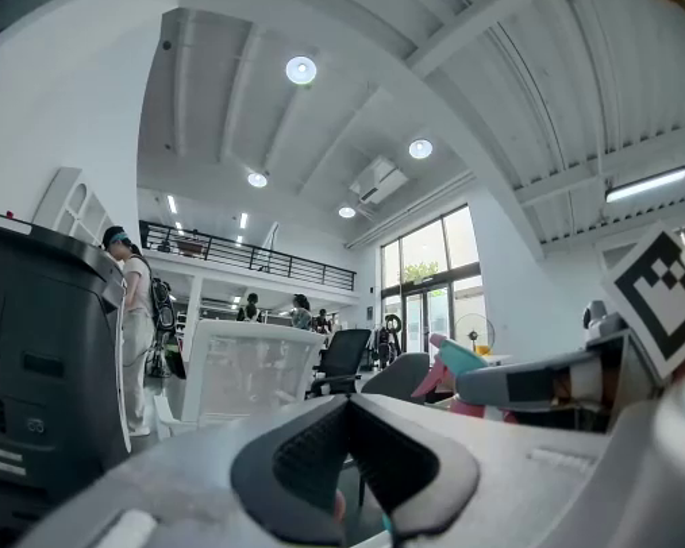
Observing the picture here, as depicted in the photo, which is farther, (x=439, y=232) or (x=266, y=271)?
(x=266, y=271)

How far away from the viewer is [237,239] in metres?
5.85

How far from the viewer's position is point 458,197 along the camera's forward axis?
4433 mm

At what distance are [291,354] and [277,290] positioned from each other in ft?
17.24

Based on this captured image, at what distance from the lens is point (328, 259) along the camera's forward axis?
686.7 cm

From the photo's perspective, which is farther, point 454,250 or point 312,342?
point 454,250

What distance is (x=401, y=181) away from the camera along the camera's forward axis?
4.93 meters

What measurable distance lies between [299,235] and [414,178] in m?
3.81

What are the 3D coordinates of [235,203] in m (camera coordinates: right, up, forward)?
(-3.014, 2.055, 5.289)

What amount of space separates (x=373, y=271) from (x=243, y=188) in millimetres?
4667

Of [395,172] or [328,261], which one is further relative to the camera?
[328,261]

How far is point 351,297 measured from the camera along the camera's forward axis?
263.67 inches

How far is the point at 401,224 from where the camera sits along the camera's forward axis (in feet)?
18.75

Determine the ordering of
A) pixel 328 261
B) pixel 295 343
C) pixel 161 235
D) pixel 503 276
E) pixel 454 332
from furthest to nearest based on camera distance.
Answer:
pixel 328 261 > pixel 161 235 > pixel 454 332 > pixel 503 276 > pixel 295 343

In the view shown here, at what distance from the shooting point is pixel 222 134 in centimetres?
427.5

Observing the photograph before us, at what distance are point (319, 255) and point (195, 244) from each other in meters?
3.81

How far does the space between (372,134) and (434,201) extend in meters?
2.21

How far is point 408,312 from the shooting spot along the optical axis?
5.30 meters

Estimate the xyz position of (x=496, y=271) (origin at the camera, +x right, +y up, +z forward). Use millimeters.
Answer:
(3048, 83, 3494)

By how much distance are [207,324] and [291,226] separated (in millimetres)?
6289

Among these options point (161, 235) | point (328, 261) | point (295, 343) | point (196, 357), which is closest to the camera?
point (196, 357)

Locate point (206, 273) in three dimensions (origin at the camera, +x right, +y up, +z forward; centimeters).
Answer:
(-363.6, 6.3, 484.4)

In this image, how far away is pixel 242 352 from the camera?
51.0 centimetres
